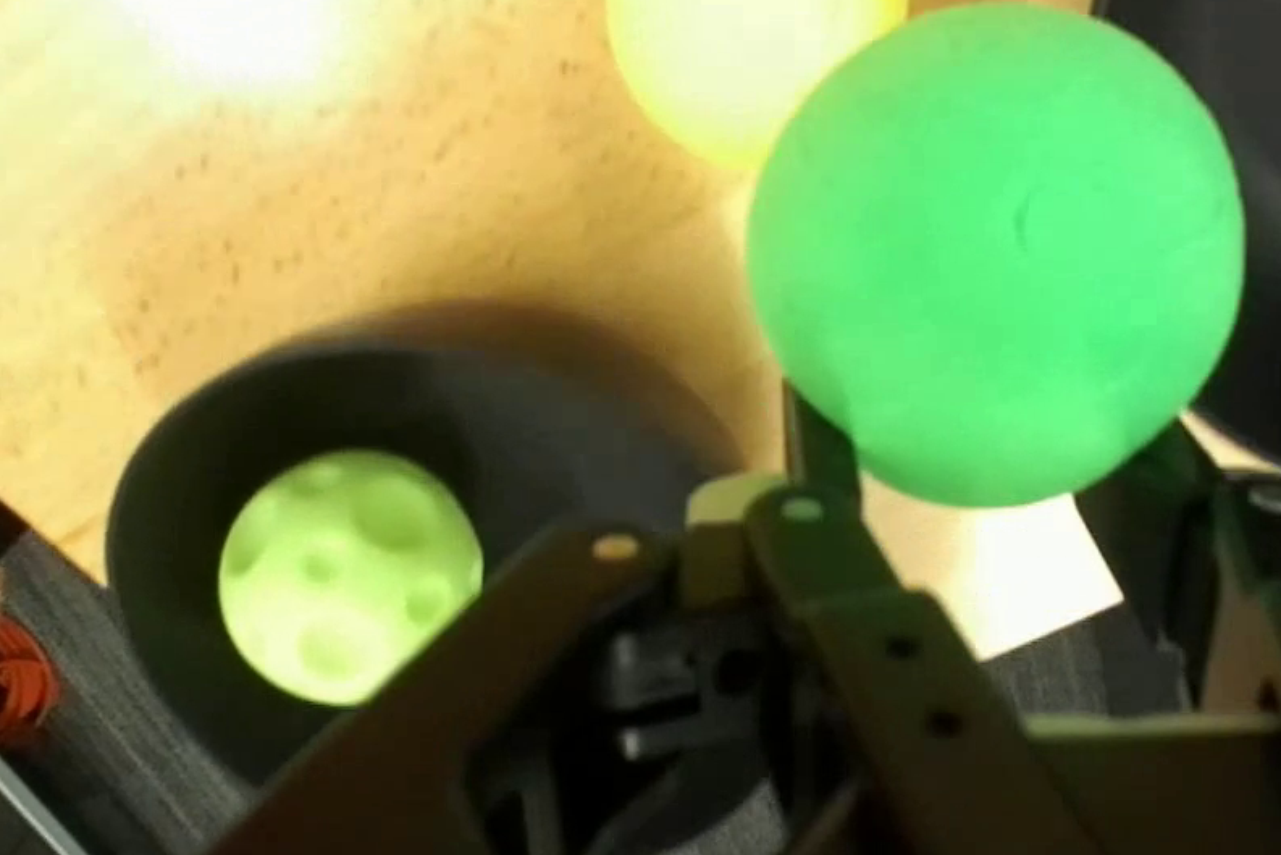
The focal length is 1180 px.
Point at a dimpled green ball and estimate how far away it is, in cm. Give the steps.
Location: (352, 563)
Edges: (244, 656), (437, 480)
Size in the image = sqrt((437 - 244)^2 + (656 - 480)^2) = 261 px
Actual size: about 6.2 cm
Depth = focal length * actual size / size in the image = 1180 * 6.2 / 261 = 28.0 cm
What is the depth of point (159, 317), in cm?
31.8
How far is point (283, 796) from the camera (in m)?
0.09
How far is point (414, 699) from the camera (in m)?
0.10
